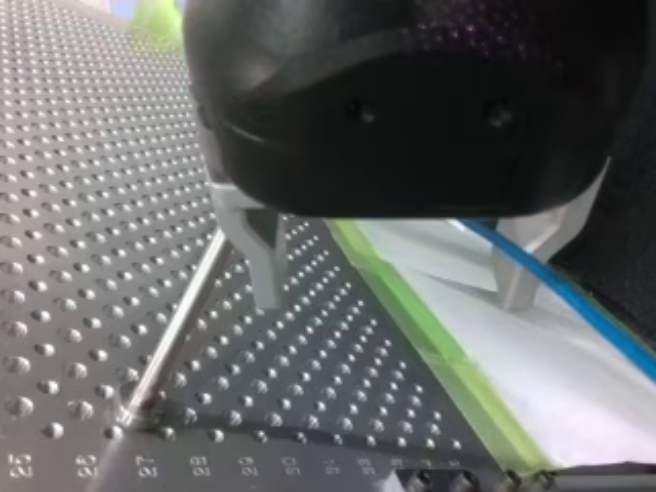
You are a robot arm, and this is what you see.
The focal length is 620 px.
The point at 435,240 is how far from the camera? I need it in cm.

About 63.3 cm

The point at 568,400 is how far from the camera? I need it in cm.

About 44.9 cm

The point at 72,232 is how far from the camera? I need it in cm.

About 31.5 cm

The point at 29,80 is how far from the camera? I need it in cm.

About 45.4 cm

